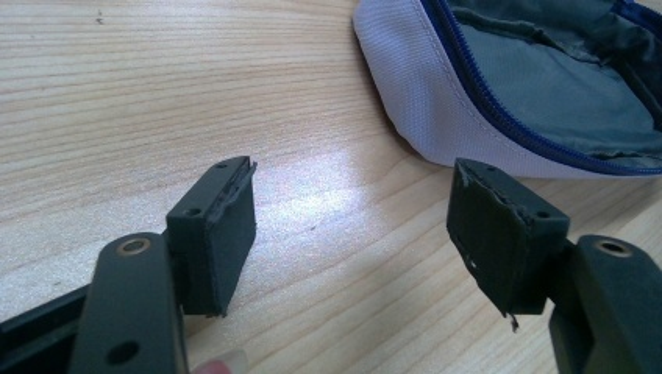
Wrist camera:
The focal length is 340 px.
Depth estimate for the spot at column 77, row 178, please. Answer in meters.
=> around 0.094 m
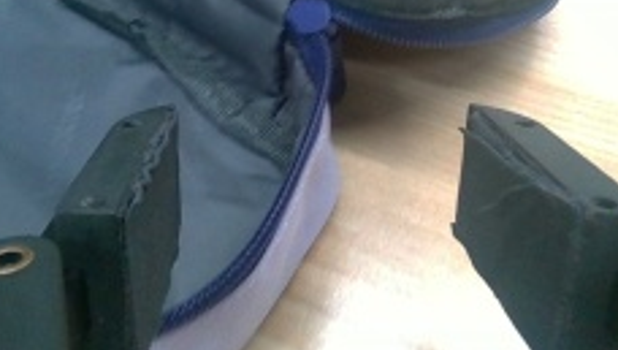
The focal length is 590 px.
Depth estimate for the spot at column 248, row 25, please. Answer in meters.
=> around 0.168 m
